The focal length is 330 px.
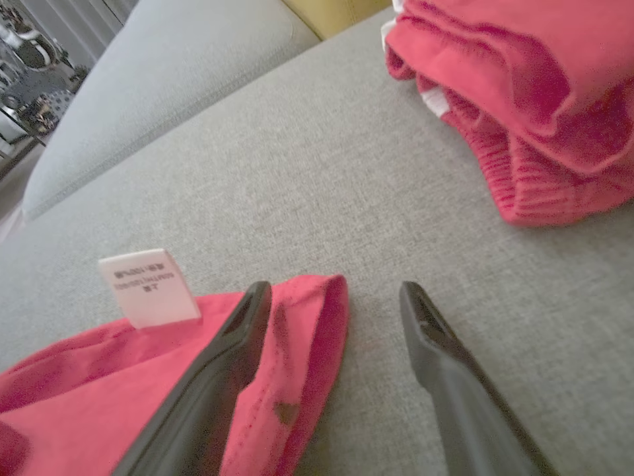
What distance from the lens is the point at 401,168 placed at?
0.476 feet

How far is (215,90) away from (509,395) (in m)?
0.500

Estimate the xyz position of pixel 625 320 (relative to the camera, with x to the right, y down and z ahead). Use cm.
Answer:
(8.4, 2.2, 8.1)

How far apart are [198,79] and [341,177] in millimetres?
420

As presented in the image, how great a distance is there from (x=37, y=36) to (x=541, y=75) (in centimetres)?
315.4

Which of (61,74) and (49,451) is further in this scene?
(61,74)

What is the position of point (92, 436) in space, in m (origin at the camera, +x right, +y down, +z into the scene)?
(-0.072, 0.063, 0.100)

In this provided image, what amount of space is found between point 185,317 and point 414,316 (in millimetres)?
88

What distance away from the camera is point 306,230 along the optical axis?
14.5 cm

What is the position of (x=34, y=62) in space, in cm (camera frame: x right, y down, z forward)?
(-188.9, -117.2, 225.5)

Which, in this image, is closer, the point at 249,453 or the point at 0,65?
the point at 249,453

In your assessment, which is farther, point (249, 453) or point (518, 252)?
point (518, 252)

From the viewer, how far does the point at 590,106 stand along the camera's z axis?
7.0 cm

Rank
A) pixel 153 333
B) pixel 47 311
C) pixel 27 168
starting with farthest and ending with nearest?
pixel 27 168
pixel 47 311
pixel 153 333

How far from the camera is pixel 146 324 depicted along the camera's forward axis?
5.04 inches

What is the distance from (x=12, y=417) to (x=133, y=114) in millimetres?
490

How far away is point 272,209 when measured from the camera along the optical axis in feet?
0.532

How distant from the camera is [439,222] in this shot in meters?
0.121

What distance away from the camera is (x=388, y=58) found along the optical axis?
0.170 metres

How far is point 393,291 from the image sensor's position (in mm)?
112

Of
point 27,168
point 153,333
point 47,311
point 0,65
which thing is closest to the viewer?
point 153,333

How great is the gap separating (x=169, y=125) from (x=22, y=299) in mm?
331

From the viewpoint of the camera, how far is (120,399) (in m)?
0.108
